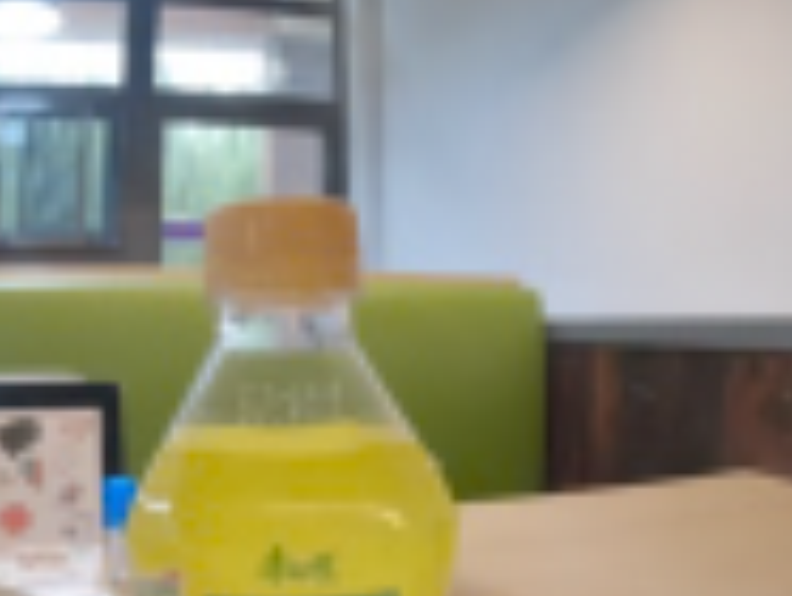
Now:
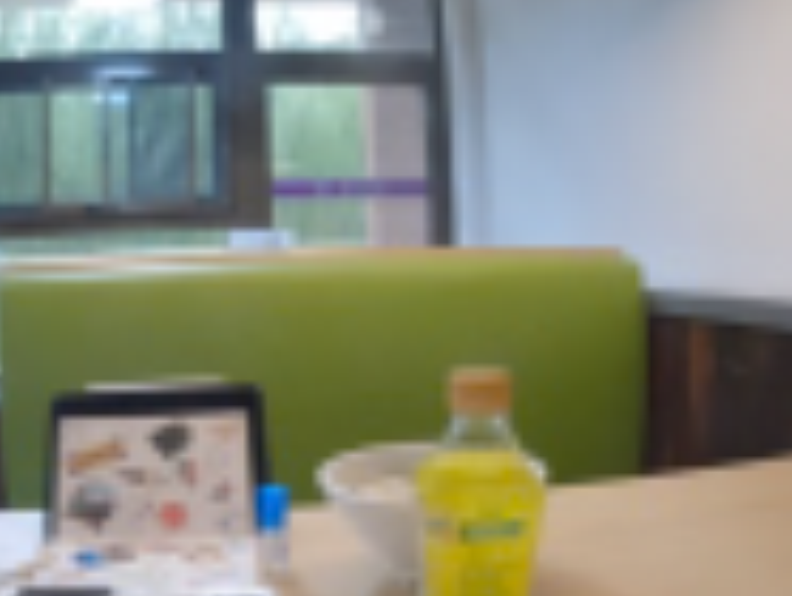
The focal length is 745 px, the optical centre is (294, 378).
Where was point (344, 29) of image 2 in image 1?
[247, 73]
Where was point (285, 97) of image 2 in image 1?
[181, 138]
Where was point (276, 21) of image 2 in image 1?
[179, 60]
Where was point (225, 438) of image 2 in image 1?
[77, 437]
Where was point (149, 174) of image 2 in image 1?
[39, 209]
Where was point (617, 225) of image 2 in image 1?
[515, 263]
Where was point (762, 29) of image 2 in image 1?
[673, 53]
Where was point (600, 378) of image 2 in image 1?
[496, 409]
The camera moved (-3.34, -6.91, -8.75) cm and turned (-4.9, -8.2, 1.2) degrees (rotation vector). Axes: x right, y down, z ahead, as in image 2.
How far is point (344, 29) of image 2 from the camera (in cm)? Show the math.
In image 1: (247, 73)
Lens distortion: too large to triangulate
Depth by eye ~ 309.8 cm
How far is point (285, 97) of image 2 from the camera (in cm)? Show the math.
In image 1: (181, 138)
Lens distortion: too large to triangulate
Depth by eye ~ 310.8 cm
